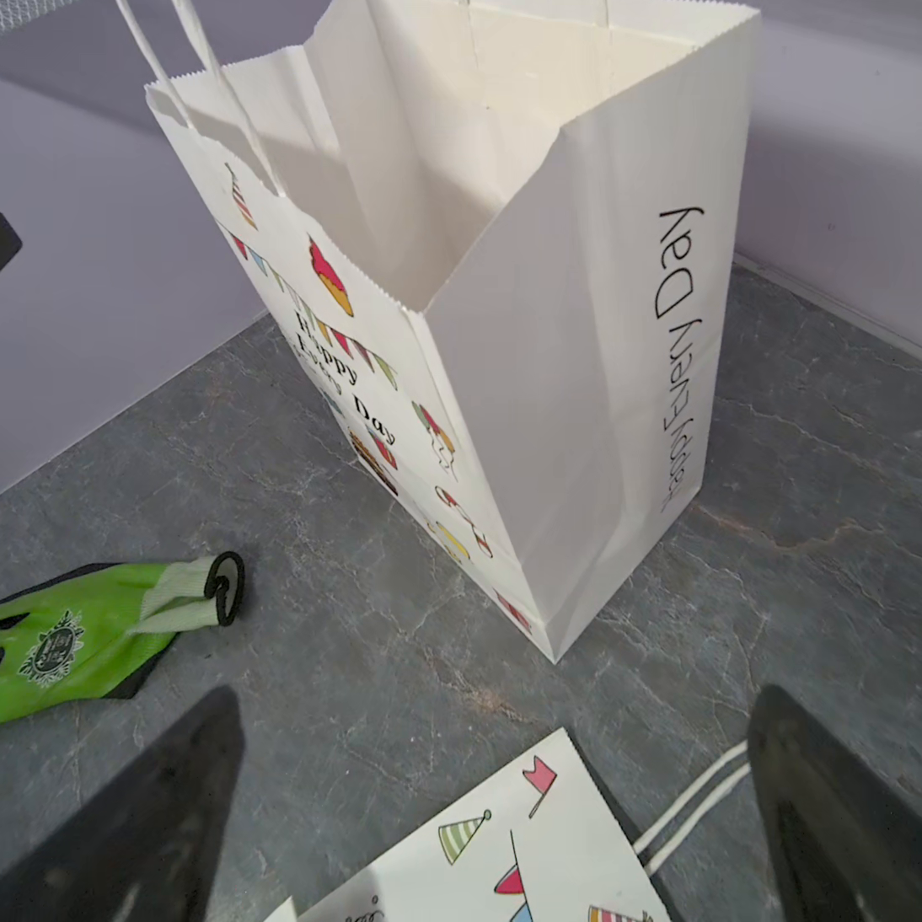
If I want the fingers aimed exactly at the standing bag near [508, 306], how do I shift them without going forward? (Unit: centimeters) 0.4 to the right and 4.0 up
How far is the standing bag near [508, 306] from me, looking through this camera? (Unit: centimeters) 15.7
